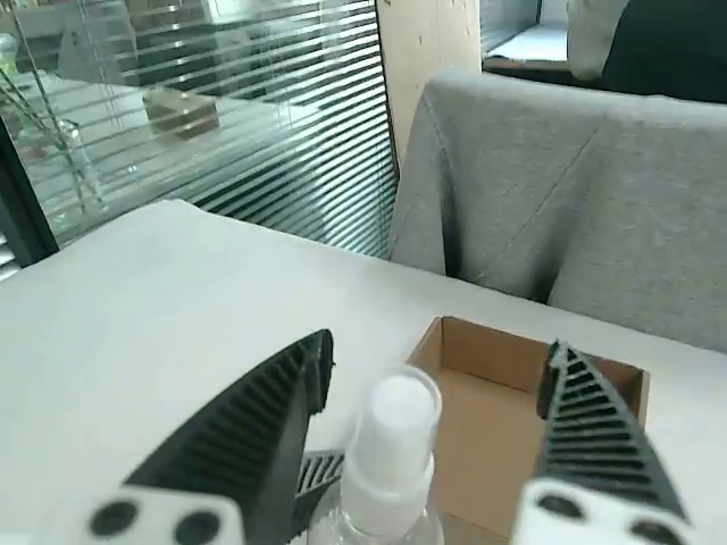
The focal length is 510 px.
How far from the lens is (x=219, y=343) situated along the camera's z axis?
476mm

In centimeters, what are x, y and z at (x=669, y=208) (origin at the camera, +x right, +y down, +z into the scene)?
(22.4, -4.9, 39.0)

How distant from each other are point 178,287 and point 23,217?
0.204 meters

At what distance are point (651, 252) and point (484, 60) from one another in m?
1.011

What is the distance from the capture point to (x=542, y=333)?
459mm

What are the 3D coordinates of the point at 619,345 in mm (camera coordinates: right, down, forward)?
(209, 62, 440)

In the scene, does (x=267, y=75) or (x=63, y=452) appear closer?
(x=63, y=452)

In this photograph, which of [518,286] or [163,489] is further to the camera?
[518,286]

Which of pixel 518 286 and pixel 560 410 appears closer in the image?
pixel 560 410

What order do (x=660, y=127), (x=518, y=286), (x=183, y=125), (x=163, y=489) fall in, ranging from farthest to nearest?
(x=183, y=125) → (x=518, y=286) → (x=660, y=127) → (x=163, y=489)

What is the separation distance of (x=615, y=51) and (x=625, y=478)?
676 mm

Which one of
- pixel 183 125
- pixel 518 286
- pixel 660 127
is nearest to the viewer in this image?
pixel 660 127

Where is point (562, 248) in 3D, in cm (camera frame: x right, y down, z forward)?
(16.8, -2.2, 46.0)

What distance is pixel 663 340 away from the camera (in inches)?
17.48

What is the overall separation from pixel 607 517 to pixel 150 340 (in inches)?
19.03

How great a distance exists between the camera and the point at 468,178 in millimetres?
482

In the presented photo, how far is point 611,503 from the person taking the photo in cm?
7.4

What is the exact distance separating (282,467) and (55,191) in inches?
26.79

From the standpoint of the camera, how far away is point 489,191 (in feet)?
1.556

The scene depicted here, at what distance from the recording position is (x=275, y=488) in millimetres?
90

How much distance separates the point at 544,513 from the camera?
0.072 m

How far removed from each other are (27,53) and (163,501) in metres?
0.684

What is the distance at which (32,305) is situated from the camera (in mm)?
548
